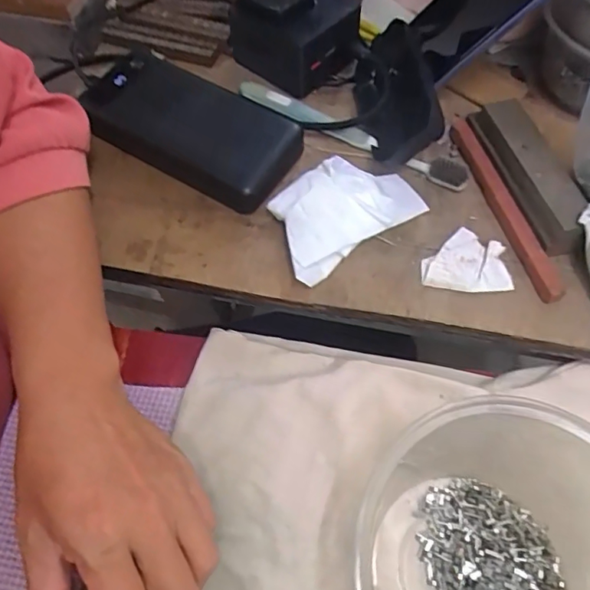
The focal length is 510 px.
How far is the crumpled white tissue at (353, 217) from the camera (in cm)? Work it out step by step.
Edges: (295, 278), (419, 196)
Real size ≈ 9.6 cm
Size in the image = √((419 − 295)² + (278 − 196)²) = 149 px
Distance = focal length × real size / size in the image = 510 × 9.6 / 149 = 32.9 cm
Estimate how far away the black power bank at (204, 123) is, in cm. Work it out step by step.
Edges: (98, 78), (283, 177)
Real size ≈ 14.7 cm
Size in the image = √((283 − 98)² + (177 − 78)²) = 210 px
Distance = focal length × real size / size in the image = 510 × 14.7 / 210 = 35.7 cm
